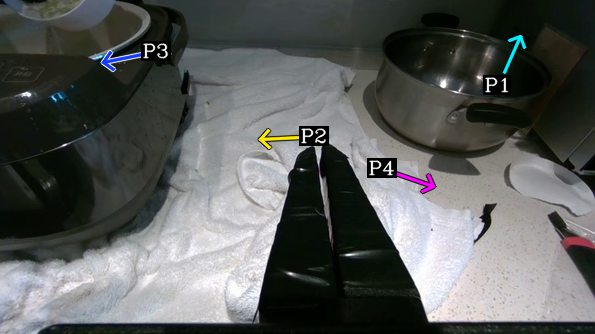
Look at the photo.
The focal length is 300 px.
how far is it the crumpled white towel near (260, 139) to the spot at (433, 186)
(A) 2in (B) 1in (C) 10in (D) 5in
(C) 10in
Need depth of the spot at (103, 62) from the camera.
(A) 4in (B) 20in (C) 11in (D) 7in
(C) 11in
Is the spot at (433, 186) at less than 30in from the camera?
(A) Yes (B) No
(A) Yes
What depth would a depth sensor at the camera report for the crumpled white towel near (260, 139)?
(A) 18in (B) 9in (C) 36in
(A) 18in
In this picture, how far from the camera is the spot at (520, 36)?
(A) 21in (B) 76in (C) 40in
(A) 21in
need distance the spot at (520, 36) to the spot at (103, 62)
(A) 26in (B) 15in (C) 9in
(A) 26in
